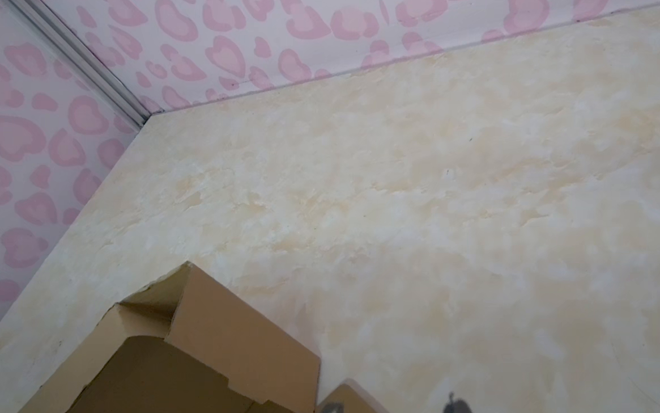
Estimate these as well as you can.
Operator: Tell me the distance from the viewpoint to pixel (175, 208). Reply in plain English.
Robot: From the lens, pixel (175, 208) is about 60.2cm away.
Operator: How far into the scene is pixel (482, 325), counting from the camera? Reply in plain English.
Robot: In camera coordinates, pixel (482, 325) has a depth of 29.2cm.
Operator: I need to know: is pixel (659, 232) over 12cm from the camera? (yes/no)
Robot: Yes.
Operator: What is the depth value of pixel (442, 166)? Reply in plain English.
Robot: The distance from the camera to pixel (442, 166) is 40.7cm.
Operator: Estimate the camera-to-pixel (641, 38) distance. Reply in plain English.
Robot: Pixel (641, 38) appears at a camera distance of 37.4cm.
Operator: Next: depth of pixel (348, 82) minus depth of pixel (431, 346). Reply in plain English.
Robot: Compared with pixel (431, 346), pixel (348, 82) is farther from the lens by 28.6cm.
